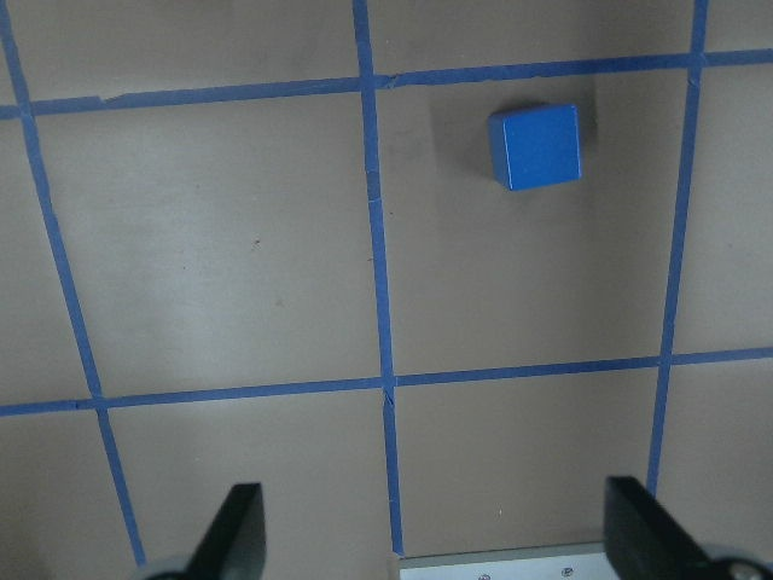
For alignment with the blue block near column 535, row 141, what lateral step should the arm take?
right: 0.082 meters

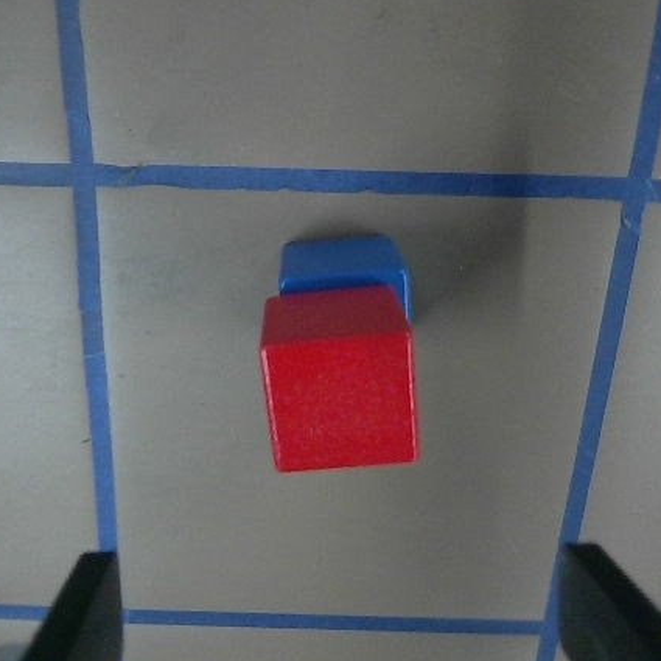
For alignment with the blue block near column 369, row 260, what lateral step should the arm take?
right: 0.021 meters

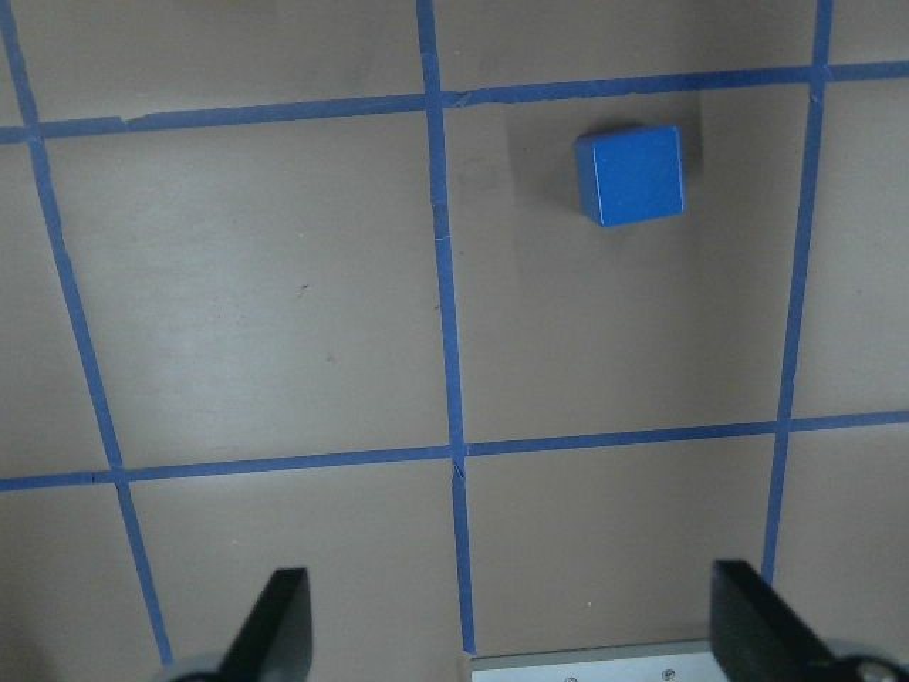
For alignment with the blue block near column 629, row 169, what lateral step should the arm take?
right: 0.082 meters

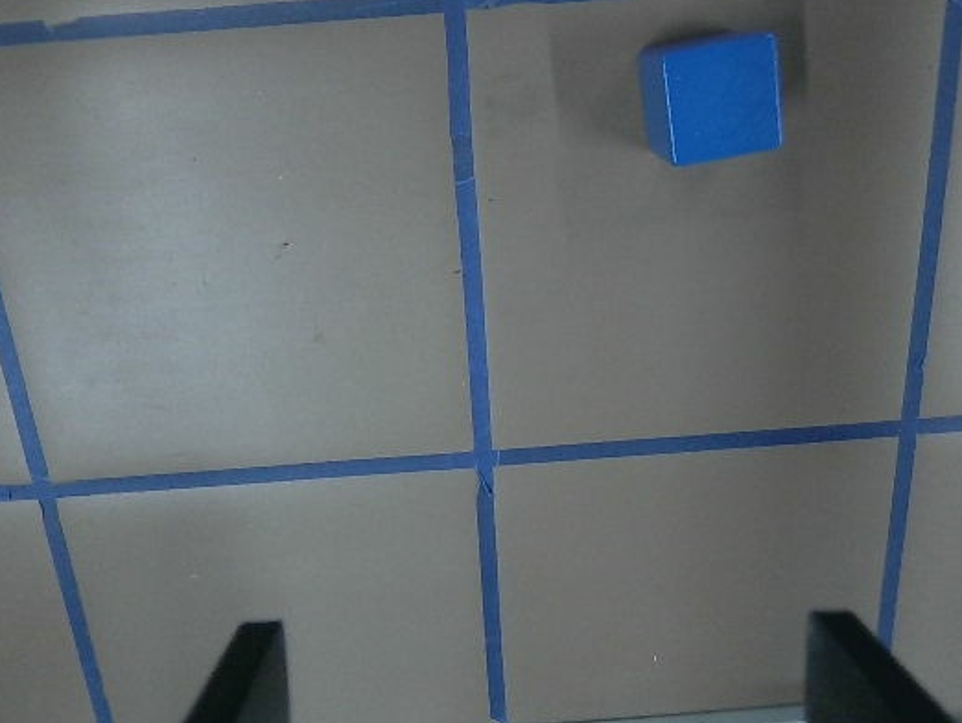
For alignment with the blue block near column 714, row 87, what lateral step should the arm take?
right: 0.086 meters

